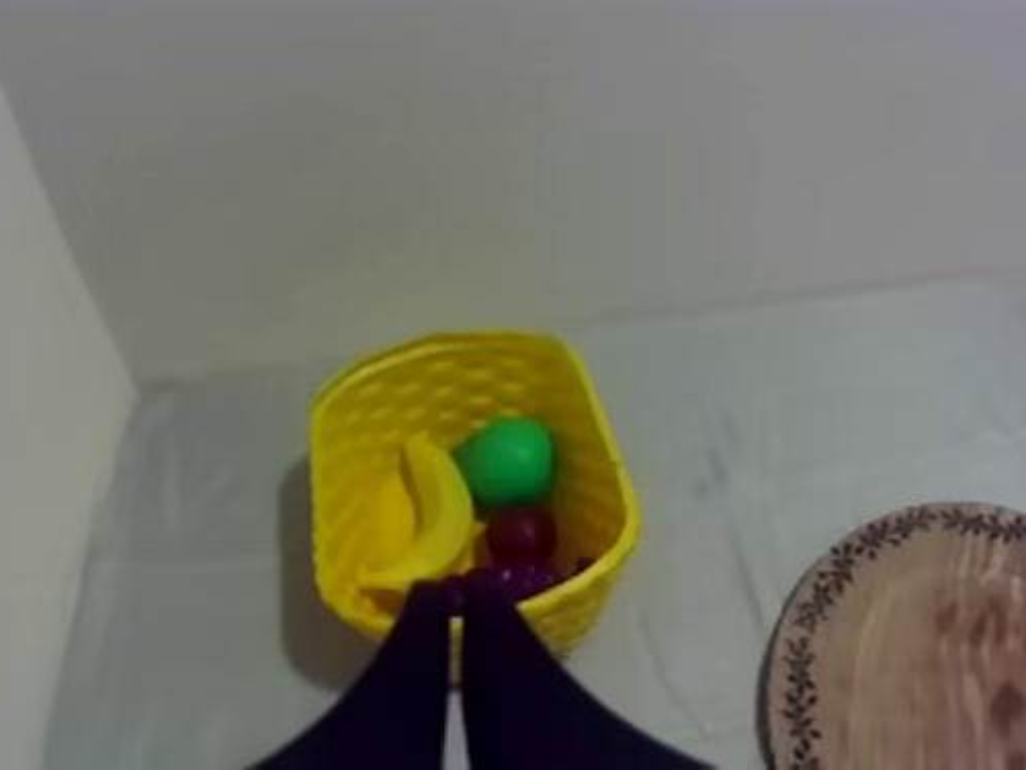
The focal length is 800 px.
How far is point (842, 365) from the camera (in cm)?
61.8
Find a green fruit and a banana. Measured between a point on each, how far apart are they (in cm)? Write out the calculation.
Green fruit: pixel (504, 455), depth ≈ 55.0 cm
Banana: pixel (433, 551), depth ≈ 53.0 cm
Gap in the image plane ≈ 8.1 cm
Depth gap = 55.0 − 53.0 = 2.0 cm
Total distance = √(gap in the image plane² + depth gap²) = √(8.1² + 2.0²) = 8.3 cm
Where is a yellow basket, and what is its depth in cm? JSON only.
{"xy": [453, 381], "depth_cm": 58.6}
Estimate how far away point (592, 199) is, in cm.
64.3
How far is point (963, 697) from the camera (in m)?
0.388
